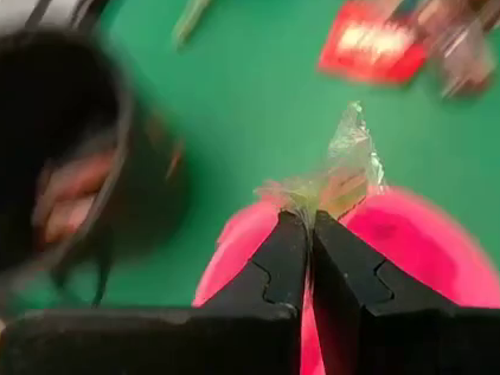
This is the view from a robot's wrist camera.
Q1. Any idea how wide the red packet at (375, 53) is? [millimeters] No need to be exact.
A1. Around 85 millimeters, I'd say.

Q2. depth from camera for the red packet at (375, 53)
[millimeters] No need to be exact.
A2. Roughly 336 millimeters.

